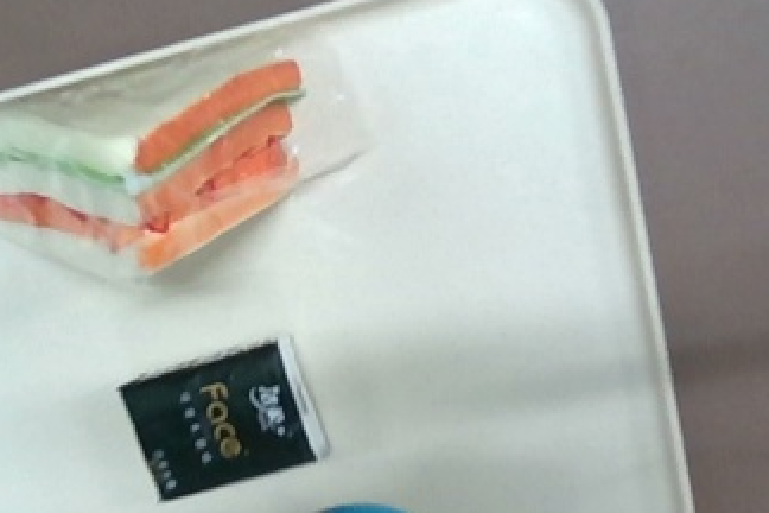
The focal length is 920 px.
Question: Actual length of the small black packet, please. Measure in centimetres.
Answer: About 7.4 cm.

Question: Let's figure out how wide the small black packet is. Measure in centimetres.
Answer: About 5.2 cm.

